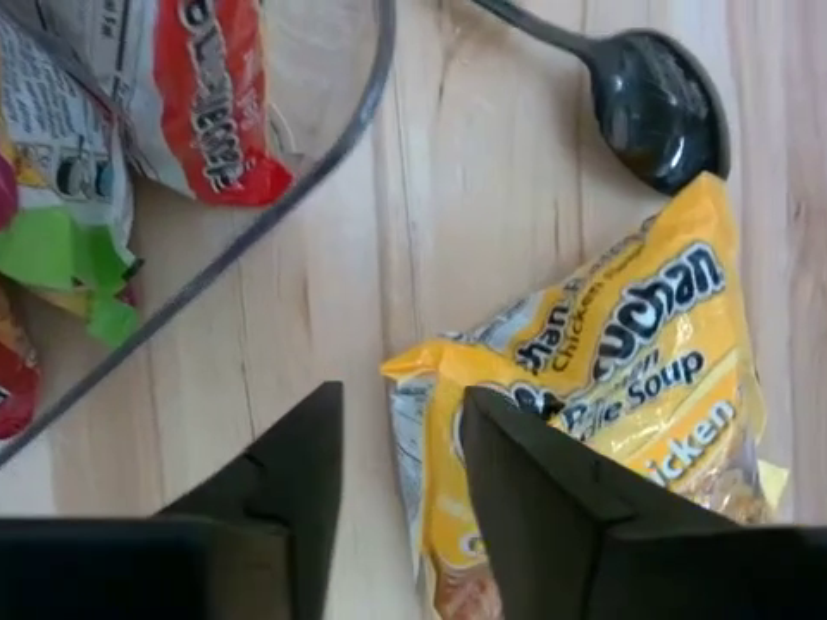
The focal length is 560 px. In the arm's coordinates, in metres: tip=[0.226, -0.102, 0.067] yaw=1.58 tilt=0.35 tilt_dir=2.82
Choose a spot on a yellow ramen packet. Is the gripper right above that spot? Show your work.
Yellow ramen packet: at (615, 353)
Spot straight below the gripper: (379, 382)
Offset right in the image ≈ 0.062 m
Offset up in the image ≈ 0.006 m
Image right, in the arm's axes = (cos(yaw), sin(yaw)) = (cos(1.58), sin(1.58)) = (-0.009, 1.000)
Image up, in the arm's axes = (-sin(yaw), cos(yaw)) = (-1.000, -0.009)
Move = offset right × image right + offset up × image up = 0.062 × (-0.009, 1.000) + 0.006 × (-1.000, -0.009) = (-0.007, 0.062) m
Goal = tip + move = (0.226, -0.102) + (-0.007, 0.062) = (0.219, -0.040) m
Length of the move = √((-0.007)² + 0.062²) = 0.062 m
Lined up (within 0.02 m)? 0.062 ≥ 0.02, so no
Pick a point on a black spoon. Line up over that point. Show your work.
Black spoon: at (657, 102)
Spot straight below the gripper: (379, 382)
Offset right in the image ≈ 0.097 m
Offset up in the image ≈ 0.085 m
Image right, in the arm's axes = (cos(yaw), sin(yaw)) = (cos(1.58), sin(1.58)) = (-0.009, 1.000)
Image up, in the arm's axes = (-sin(yaw), cos(yaw)) = (-1.000, -0.009)
Move = offset right × image right + offset up × image up = 0.097 × (-0.009, 1.000) + 0.085 × (-1.000, -0.009) = (-0.086, 0.096) m
Goal = tip + move = (0.226, -0.102) + (-0.086, 0.096) = (0.140, -0.006) m
Length of the move = √((-0.086)² + 0.096²) = 0.129 m
Lined up to begin with (within 0.02 m)? 0.129 ≥ 0.02, so no
